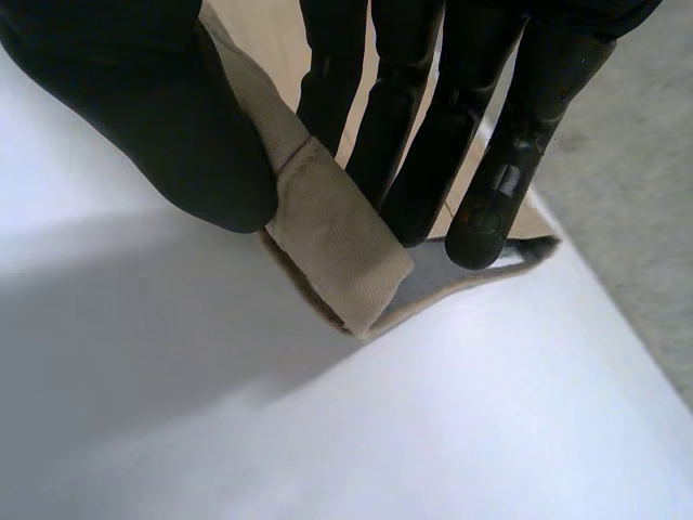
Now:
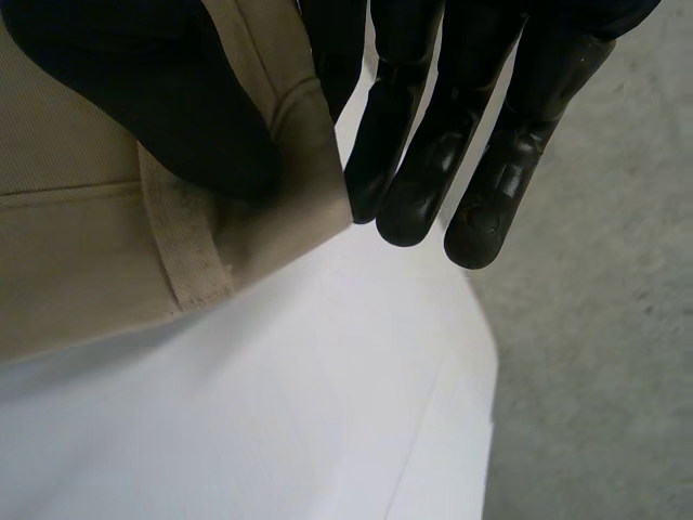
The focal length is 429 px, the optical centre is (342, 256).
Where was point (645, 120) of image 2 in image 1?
out of view
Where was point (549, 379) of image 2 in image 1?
out of view
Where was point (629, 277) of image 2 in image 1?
out of view
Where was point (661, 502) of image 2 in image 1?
out of view
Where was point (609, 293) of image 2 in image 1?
out of view
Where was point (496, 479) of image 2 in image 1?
out of view
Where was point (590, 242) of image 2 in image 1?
out of view
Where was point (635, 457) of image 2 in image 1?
out of view
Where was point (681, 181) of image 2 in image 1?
out of view
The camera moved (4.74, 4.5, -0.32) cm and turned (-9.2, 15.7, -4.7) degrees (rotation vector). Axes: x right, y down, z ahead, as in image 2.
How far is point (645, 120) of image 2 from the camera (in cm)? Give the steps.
Same point in image 1: out of view, so can't triangulate
Estimated depth ~ 50.2 cm
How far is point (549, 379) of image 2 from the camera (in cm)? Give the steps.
Same point in image 1: out of view, so can't triangulate
Estimated depth ~ 65.9 cm
